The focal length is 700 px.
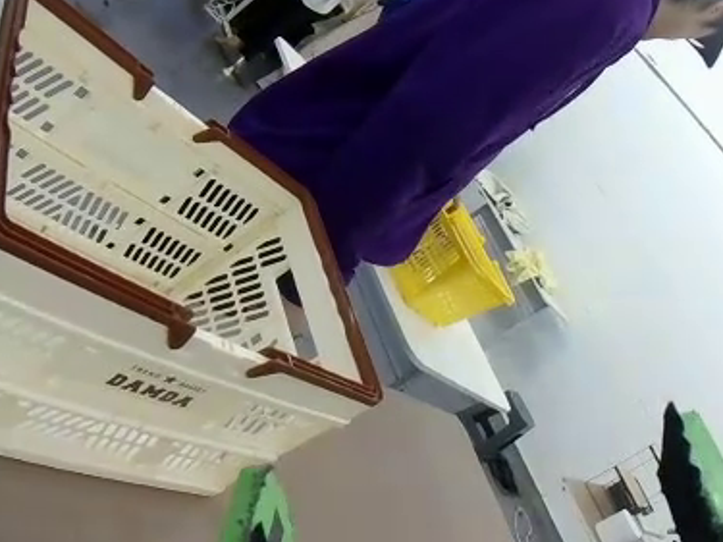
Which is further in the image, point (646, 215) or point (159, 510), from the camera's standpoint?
point (646, 215)

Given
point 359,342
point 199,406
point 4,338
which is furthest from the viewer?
point 359,342

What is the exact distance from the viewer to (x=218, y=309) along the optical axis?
28.31 inches

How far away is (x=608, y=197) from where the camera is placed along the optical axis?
467.3cm

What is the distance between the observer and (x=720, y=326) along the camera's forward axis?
4.011 meters

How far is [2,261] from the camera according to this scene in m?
0.320

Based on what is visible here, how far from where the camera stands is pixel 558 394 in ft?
14.557

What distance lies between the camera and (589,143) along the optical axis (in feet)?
15.975

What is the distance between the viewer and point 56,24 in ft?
1.537

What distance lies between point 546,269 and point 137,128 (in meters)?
4.420

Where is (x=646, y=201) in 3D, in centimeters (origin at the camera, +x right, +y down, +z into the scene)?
(195.5, -48.5, 451.7)

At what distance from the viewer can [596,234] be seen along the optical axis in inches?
182.44

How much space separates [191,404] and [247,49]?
3.914 m

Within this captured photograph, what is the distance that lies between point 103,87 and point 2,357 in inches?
9.93

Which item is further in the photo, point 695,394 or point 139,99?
point 695,394

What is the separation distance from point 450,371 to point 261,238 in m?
0.908

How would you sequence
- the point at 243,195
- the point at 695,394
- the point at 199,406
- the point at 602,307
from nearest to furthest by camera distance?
the point at 199,406 → the point at 243,195 → the point at 695,394 → the point at 602,307

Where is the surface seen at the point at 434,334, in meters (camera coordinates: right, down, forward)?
(0.165, 0.145, 1.576)

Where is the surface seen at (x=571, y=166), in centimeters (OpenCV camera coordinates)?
(152.0, -76.4, 488.9)

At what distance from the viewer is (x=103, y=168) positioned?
0.600m

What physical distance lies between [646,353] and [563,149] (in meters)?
1.655

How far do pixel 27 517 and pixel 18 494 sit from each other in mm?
18

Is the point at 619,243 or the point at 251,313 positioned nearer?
the point at 251,313
